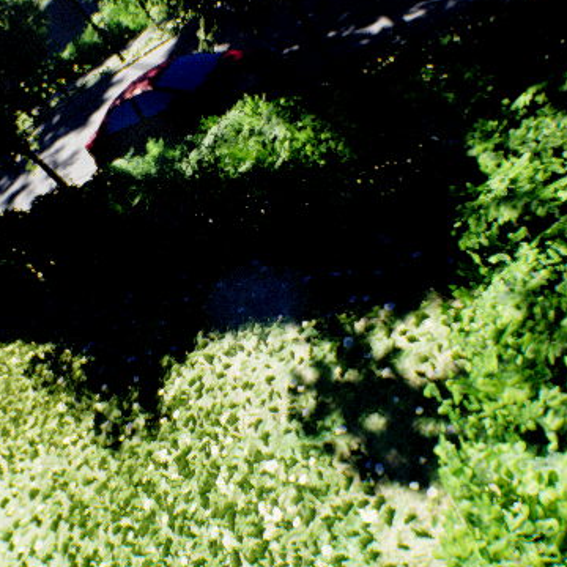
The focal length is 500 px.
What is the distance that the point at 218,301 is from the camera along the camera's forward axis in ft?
21.4

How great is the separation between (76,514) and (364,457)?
294 centimetres

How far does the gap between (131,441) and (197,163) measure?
3152mm

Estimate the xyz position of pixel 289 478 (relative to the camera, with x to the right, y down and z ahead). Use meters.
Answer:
(-0.01, 1.48, 4.24)

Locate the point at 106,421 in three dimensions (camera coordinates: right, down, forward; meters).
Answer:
(-2.11, 1.59, 5.88)

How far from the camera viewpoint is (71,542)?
4.81 metres

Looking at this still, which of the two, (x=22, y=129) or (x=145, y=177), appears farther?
(x=22, y=129)

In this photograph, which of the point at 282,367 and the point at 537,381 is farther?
the point at 282,367

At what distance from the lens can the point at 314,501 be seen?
3.97 meters

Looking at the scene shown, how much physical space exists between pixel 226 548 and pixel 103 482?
1.72 metres

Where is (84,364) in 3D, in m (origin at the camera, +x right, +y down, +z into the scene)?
(-2.87, 1.14, 6.98)

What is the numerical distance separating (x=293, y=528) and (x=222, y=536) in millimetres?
618

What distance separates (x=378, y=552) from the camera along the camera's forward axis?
3.65m

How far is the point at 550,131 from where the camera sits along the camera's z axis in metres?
3.36

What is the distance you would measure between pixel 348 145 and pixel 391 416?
7.61ft

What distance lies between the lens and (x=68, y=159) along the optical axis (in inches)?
611

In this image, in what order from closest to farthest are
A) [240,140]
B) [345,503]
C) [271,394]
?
1. [345,503]
2. [271,394]
3. [240,140]

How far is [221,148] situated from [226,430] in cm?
302

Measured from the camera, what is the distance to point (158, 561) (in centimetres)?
425

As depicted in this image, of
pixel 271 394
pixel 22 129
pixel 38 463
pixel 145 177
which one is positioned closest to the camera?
pixel 271 394

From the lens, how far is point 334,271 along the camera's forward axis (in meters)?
5.67

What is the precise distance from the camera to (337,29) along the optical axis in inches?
399

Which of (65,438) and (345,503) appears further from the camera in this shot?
(65,438)
